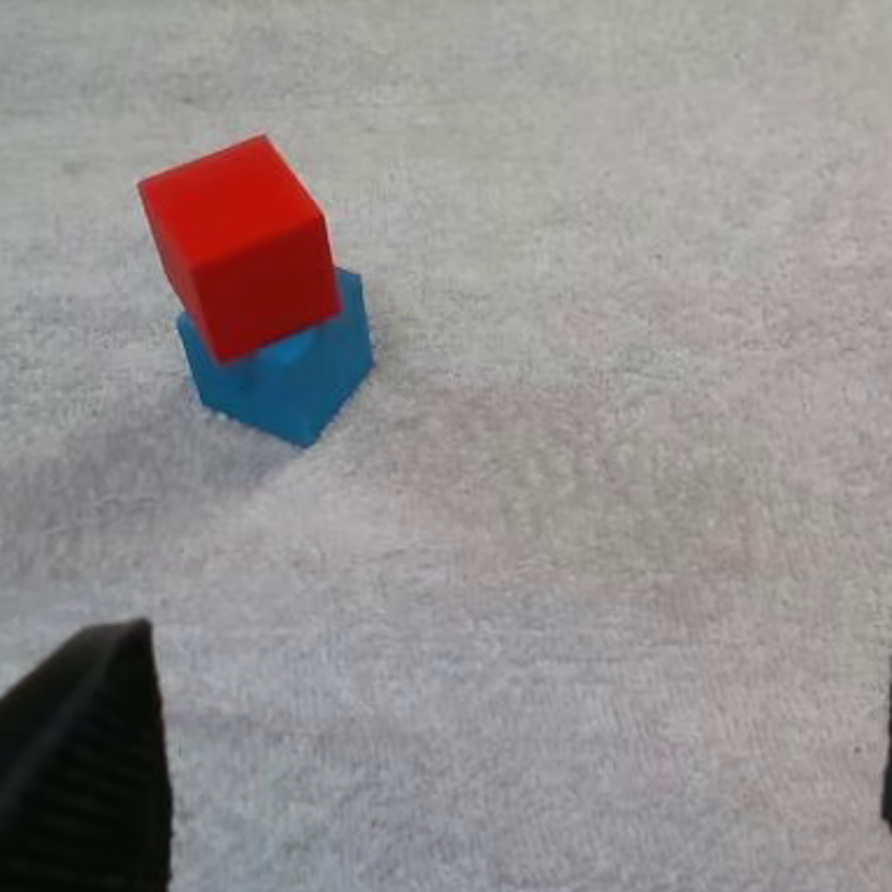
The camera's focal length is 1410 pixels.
<question>0.024 metres of clearance, enough for the red cube near <233, 221>? True or false?</question>
<answer>false</answer>
<question>How far away does the red cube near <233, 221> sit from the point where this was shot (metres)?</question>
<answer>0.367 metres</answer>
<question>What's the distance from my viewpoint to the small bright blue cube near <291, 386> (metres)?</question>
<answer>0.394 metres</answer>
